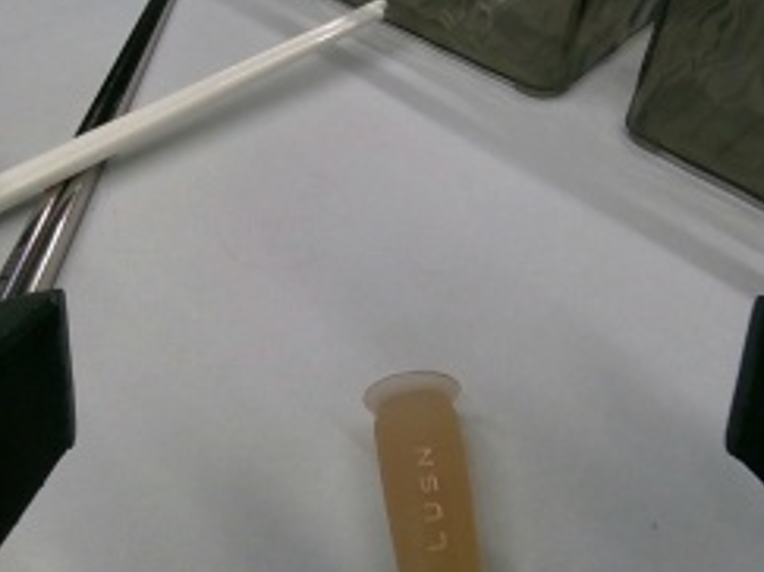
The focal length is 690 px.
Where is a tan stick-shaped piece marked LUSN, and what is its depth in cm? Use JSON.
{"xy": [426, 513], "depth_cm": 12.8}
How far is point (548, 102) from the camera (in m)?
0.223
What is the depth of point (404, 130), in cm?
22.0
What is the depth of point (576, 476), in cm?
14.4
